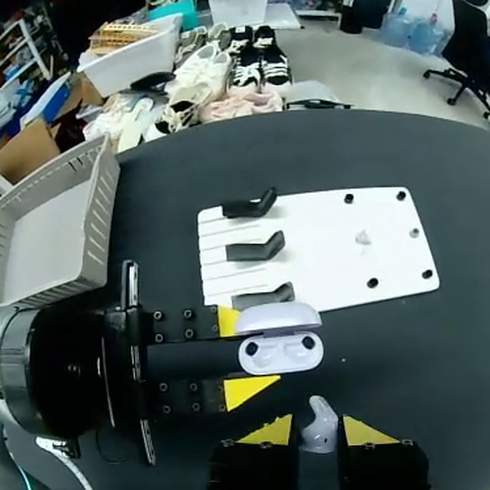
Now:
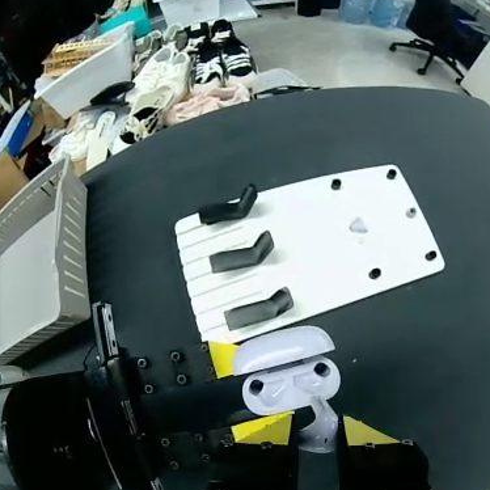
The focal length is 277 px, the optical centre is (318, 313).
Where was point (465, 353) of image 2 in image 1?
[450, 369]
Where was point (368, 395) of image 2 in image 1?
[358, 397]
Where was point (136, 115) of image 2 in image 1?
[173, 107]
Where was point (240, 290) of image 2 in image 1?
[249, 280]
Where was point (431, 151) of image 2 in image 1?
[443, 178]
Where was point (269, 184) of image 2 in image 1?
[289, 189]
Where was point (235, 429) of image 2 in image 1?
[226, 384]
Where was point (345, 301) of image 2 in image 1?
[341, 305]
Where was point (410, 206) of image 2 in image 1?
[414, 227]
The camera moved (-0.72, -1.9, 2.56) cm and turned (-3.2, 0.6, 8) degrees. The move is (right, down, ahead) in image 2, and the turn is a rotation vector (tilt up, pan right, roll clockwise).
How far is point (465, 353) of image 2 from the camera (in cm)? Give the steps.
In image 1: (450, 369)
Lens distortion: too large to triangulate
Depth ≈ 31.8 cm
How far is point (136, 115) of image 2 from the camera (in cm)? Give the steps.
In image 1: (173, 107)
Lens distortion: too large to triangulate
Depth ≈ 45.1 cm
